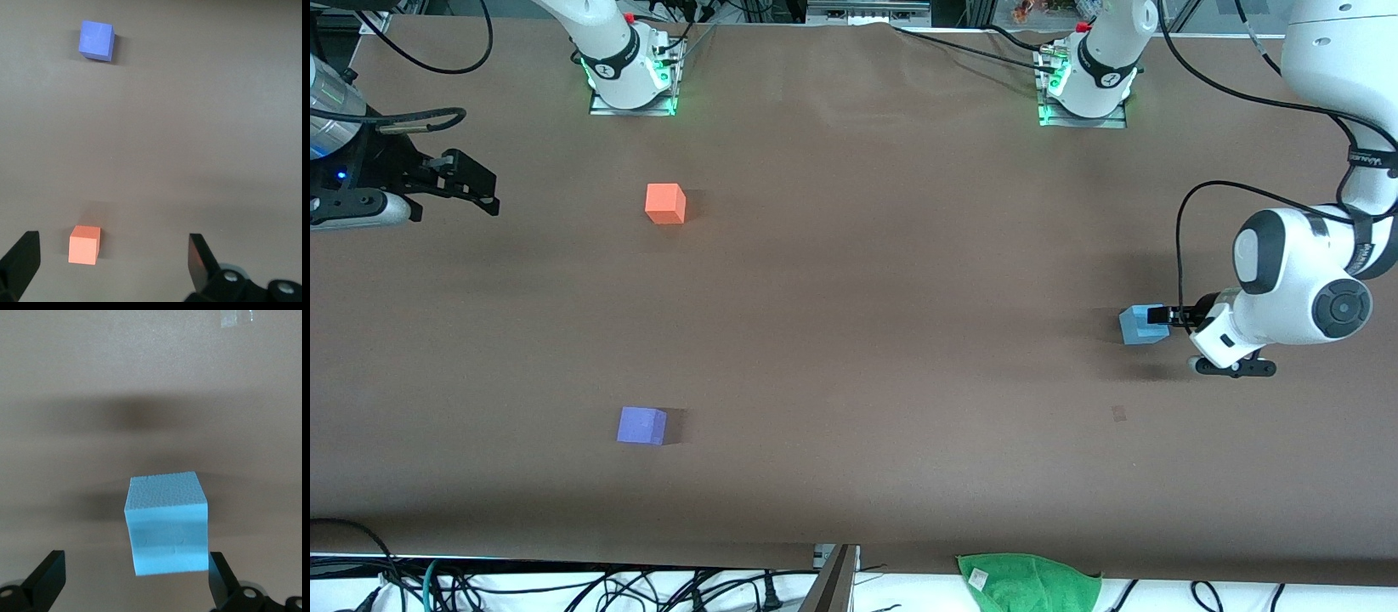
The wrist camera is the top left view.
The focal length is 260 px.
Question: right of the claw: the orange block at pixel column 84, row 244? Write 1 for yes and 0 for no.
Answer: 0

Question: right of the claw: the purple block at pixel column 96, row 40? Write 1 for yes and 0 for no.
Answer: 0

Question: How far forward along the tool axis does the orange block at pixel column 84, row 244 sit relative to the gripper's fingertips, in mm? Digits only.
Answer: 382

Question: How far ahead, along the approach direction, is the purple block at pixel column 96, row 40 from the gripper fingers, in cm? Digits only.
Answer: 37.0

